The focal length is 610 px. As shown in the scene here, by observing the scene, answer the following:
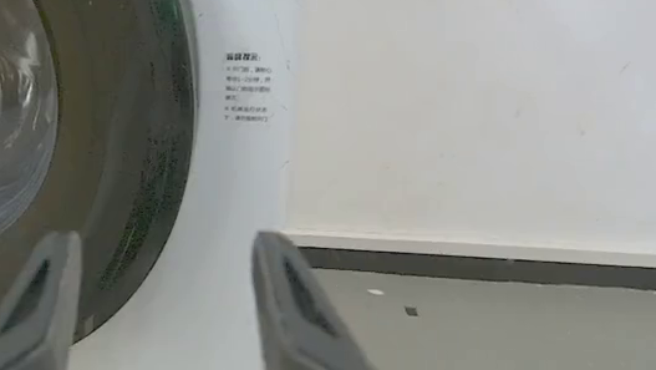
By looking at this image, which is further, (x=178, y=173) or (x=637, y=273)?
(x=637, y=273)

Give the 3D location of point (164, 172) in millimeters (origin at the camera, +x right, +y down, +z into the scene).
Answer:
(-101, -8, 375)

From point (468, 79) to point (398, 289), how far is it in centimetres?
34.7

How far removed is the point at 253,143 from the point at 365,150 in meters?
0.565

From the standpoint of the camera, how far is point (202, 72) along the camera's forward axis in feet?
1.305

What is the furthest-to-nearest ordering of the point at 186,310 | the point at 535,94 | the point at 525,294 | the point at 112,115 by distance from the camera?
the point at 525,294
the point at 535,94
the point at 186,310
the point at 112,115

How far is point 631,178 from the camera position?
40.77 inches

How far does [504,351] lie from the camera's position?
0.949m

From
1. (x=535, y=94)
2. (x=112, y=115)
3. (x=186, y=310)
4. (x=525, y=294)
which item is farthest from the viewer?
(x=525, y=294)

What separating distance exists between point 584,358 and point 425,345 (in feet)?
0.701

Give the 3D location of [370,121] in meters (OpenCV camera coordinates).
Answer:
(0.057, -0.093, 0.958)

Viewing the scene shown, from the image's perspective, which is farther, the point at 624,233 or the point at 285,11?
the point at 624,233

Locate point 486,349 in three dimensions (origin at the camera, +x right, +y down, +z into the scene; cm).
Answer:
(21.7, 23.5, 94.8)

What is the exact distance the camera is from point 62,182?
0.397 meters

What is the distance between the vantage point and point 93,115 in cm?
37.3

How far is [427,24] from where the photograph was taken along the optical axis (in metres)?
0.906

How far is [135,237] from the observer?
39.5cm

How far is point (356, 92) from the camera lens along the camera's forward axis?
3.076ft

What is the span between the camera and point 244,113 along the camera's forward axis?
1.350ft

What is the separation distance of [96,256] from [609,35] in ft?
2.571

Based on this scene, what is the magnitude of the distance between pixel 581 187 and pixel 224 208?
736 mm

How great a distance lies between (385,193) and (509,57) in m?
0.253
